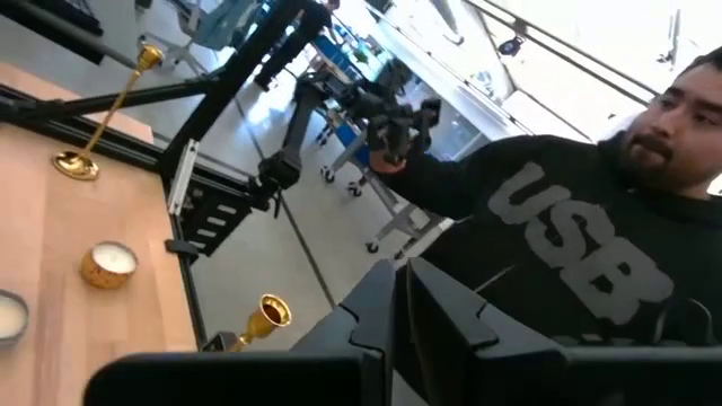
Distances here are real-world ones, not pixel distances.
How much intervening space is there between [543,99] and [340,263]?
11.152 ft

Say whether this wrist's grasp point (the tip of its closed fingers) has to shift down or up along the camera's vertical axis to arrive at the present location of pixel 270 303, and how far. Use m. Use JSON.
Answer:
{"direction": "down", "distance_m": 0.068}

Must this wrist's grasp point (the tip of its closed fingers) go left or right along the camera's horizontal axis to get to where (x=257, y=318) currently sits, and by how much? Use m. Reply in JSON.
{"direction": "left", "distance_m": 0.103}

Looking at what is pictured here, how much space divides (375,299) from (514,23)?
5.061 meters

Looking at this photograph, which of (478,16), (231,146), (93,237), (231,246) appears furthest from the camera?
(478,16)

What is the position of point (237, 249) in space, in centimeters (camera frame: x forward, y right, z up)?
(224.1, -77.8, -26.3)

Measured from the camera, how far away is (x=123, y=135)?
72.3 centimetres

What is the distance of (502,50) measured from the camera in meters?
4.718

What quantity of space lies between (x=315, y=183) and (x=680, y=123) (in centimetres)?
364.3

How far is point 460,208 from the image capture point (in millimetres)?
699

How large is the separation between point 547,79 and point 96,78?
4.850 metres

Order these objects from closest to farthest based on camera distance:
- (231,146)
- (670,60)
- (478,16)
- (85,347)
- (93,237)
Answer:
1. (85,347)
2. (93,237)
3. (231,146)
4. (670,60)
5. (478,16)

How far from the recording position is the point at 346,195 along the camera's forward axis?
4307 millimetres

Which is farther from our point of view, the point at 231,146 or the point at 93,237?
the point at 231,146

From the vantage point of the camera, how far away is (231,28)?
10.882ft

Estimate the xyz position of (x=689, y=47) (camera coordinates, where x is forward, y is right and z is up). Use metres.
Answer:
(3.360, 3.022, 1.477)

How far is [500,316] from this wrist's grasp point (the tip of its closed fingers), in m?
0.043

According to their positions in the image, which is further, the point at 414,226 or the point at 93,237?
the point at 414,226

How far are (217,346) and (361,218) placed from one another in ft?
11.841

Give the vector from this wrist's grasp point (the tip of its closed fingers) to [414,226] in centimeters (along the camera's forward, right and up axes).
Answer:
(379.2, 52.6, -18.4)

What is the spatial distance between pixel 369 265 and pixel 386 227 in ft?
2.255

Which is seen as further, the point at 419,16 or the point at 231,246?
the point at 419,16

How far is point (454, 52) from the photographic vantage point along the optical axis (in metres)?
4.897

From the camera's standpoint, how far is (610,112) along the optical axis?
13.496 feet

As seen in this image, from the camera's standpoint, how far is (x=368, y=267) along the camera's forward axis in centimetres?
338.9

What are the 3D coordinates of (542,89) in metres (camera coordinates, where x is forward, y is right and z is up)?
(4.565, 2.237, 1.477)

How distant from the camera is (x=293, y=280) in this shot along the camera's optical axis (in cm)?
245.0
